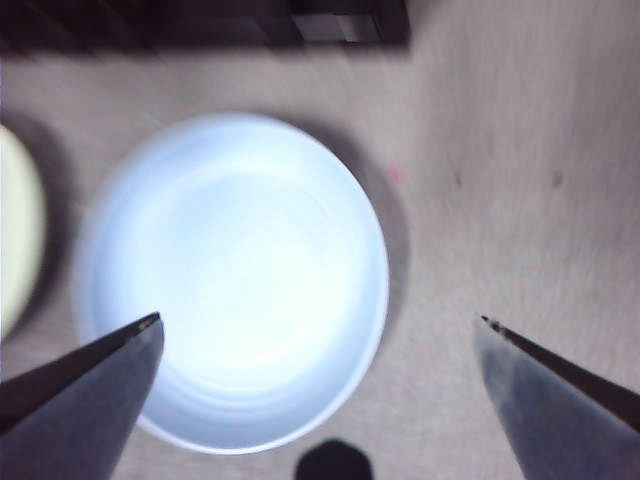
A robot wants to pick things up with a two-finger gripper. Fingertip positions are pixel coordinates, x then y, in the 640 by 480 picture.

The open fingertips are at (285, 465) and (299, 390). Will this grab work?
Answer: Yes

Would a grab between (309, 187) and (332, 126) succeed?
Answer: Yes

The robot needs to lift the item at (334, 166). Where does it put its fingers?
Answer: [[284, 457], [296, 396]]

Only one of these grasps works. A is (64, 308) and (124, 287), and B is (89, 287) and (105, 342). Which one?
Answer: A

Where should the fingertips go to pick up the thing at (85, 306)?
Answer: [[77, 303], [110, 291]]

